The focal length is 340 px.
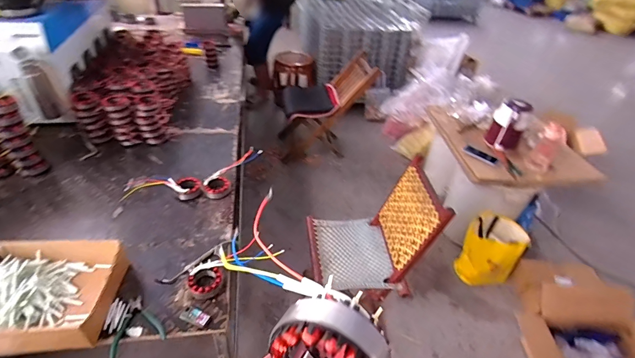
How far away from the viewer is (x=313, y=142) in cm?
229.4

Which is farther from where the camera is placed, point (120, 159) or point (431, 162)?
point (431, 162)

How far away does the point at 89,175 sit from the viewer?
3.899ft

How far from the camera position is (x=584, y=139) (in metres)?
2.178

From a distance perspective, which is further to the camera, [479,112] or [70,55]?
[479,112]

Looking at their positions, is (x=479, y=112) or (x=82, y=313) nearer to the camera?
(x=82, y=313)

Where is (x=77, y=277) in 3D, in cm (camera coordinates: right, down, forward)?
(-61.9, 25.3, 87.7)

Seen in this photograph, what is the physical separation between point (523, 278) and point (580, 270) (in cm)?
28.9

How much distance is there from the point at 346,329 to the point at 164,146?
4.316ft

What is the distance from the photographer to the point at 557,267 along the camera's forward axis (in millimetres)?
1537

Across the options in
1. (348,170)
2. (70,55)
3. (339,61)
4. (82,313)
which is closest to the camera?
(82,313)

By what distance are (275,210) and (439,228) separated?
1034 mm

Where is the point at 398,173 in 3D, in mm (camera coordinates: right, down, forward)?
(510, -33, 2138)

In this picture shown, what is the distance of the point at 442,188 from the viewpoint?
1890 mm

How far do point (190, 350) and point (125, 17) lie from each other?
89.99 inches

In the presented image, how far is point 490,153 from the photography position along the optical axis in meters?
1.575

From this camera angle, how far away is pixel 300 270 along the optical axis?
159.3cm

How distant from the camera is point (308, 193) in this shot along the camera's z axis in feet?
6.728

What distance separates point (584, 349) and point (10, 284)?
69.46 inches

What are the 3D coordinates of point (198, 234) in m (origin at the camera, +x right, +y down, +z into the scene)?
(-0.356, 0.165, 1.018)

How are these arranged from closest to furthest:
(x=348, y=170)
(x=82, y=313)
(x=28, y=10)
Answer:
(x=82, y=313) → (x=28, y=10) → (x=348, y=170)

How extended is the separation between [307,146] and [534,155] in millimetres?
1312

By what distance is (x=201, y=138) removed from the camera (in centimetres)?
142.8
